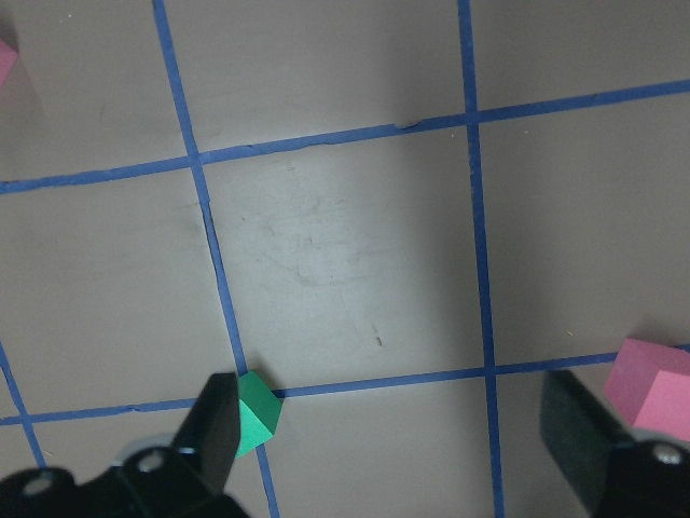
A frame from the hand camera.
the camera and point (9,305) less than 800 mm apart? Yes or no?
yes
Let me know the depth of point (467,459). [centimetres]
about 51.8 cm
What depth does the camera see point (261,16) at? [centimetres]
about 40.2 cm
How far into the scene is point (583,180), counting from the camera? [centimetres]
about 43.0 cm
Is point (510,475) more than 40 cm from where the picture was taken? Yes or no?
yes
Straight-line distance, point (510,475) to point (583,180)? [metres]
about 0.307 m
